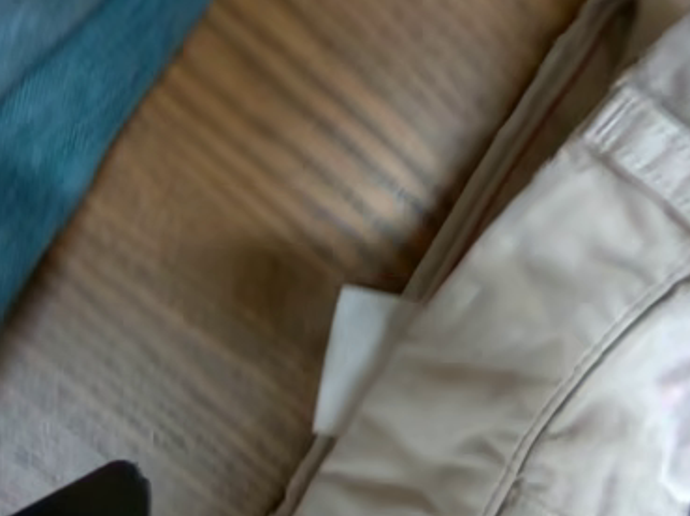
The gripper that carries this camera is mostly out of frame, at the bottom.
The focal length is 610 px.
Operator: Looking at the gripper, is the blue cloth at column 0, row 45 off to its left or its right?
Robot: left
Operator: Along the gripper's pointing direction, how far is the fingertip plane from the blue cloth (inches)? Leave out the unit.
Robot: 1.4
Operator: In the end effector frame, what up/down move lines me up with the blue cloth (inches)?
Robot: up: 2.5
